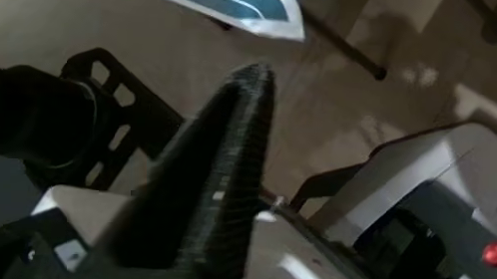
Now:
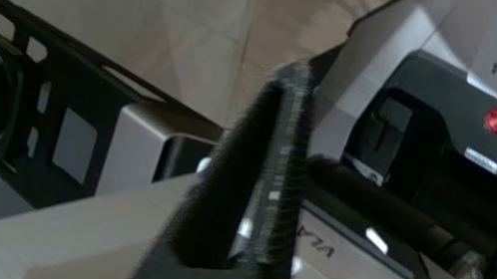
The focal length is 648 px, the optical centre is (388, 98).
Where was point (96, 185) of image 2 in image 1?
hidden
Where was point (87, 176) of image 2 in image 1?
hidden
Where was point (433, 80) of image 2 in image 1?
[441, 209]
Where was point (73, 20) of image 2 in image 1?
hidden
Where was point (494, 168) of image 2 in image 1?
out of view
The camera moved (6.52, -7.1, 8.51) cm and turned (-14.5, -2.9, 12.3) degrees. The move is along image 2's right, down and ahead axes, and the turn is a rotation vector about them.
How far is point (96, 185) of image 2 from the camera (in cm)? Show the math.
Match in image 1: hidden, so can't triangulate
Depth ≈ 54.2 cm
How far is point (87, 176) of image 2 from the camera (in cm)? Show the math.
Match in image 1: hidden, so can't triangulate
Depth ≈ 54.9 cm
